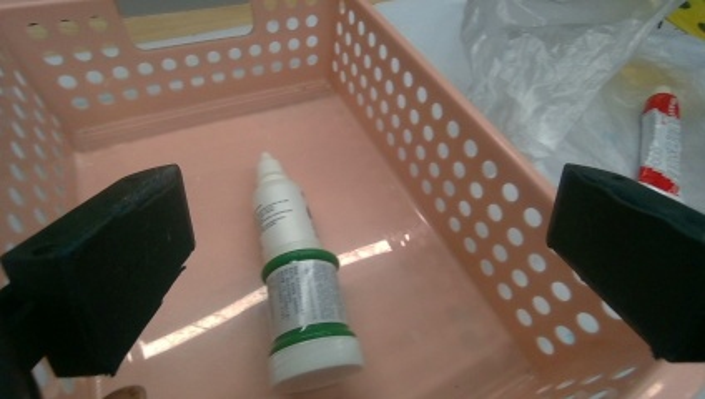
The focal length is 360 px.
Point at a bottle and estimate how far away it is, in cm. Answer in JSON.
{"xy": [296, 291], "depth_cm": 15.9}
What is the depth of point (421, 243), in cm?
22.2
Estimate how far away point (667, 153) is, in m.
0.281
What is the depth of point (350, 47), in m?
0.259
